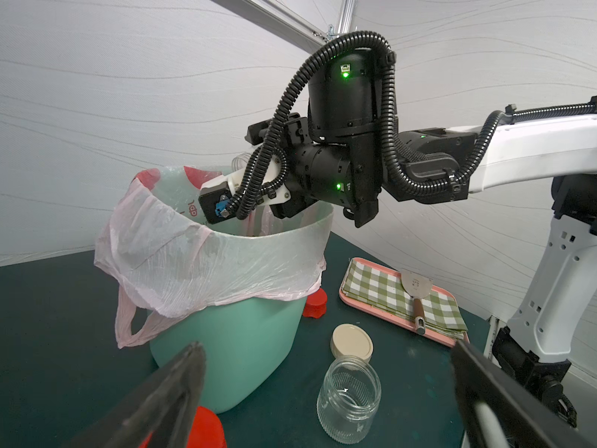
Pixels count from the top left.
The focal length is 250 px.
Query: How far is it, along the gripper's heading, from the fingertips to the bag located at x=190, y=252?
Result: 12.7 centimeters.
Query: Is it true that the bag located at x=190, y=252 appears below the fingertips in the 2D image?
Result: No.
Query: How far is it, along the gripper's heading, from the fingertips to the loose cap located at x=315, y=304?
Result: 31.7 centimeters.
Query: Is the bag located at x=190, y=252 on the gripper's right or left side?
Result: Left.
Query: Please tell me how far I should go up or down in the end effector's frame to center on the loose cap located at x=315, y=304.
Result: Down: 29.2 centimeters.
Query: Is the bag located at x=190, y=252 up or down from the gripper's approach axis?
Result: Down.
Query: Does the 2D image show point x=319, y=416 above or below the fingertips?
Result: Below.
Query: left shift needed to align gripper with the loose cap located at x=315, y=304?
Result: Yes.
